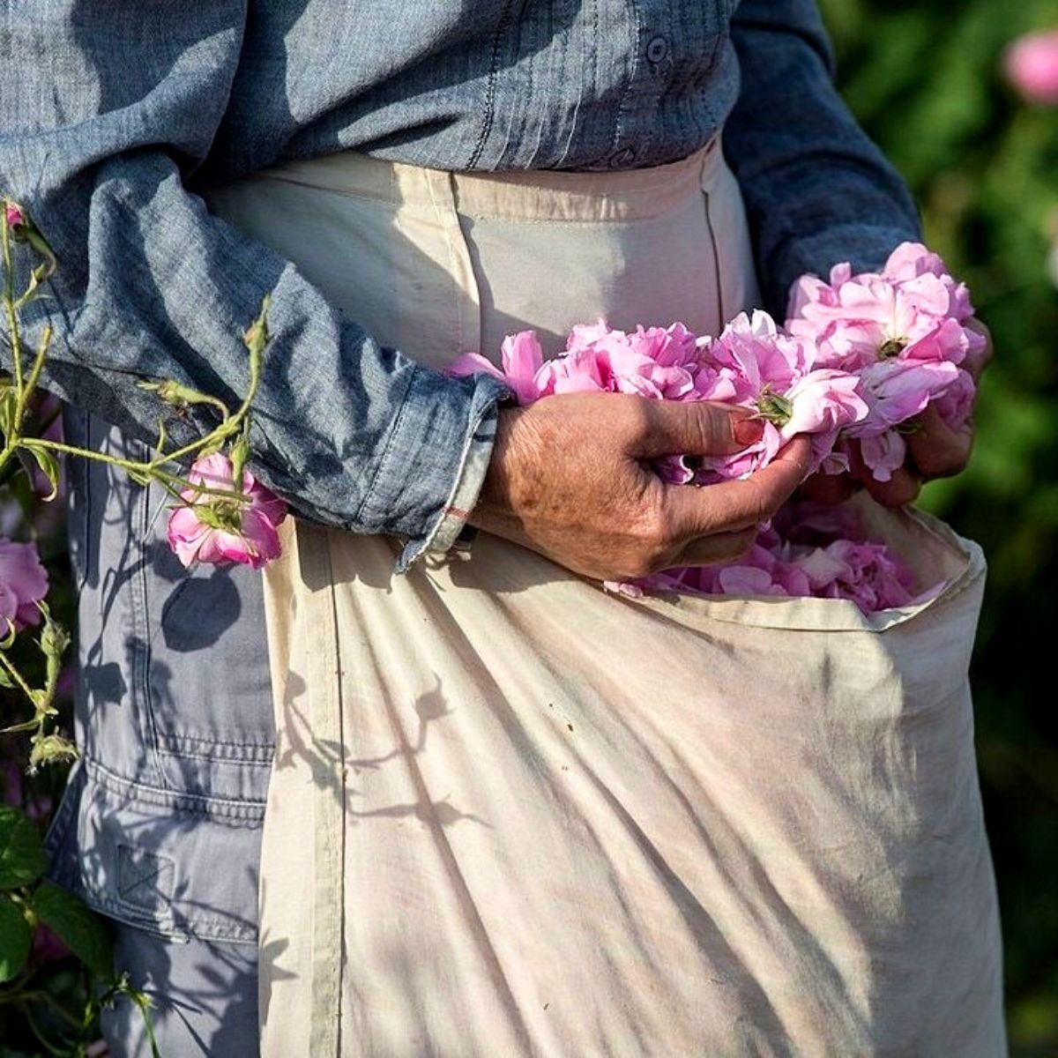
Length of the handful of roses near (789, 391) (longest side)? Probably 0.9 feet.
